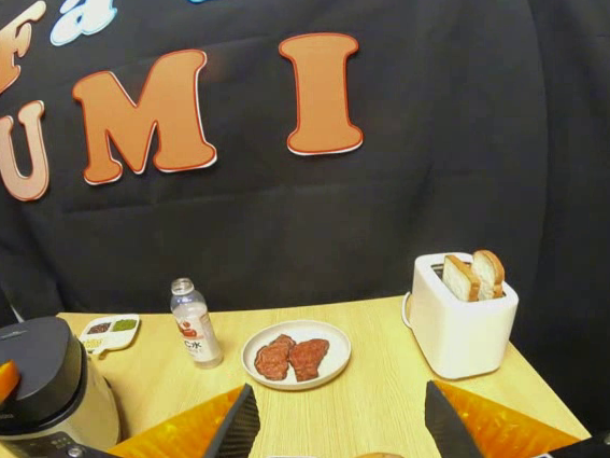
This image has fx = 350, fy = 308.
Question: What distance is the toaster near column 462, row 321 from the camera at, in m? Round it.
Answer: It's roughly 0.41 meters from the lens.

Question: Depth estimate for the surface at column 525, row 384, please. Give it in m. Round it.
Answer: Approximately 0.40 meters.

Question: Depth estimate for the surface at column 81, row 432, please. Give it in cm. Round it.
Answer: Approximately 29 centimeters.

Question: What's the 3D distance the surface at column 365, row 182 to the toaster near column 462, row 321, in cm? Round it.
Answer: approx 43 centimeters

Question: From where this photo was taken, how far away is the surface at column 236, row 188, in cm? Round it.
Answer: The depth is 76 centimeters.

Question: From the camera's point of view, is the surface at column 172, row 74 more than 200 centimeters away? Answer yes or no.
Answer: no

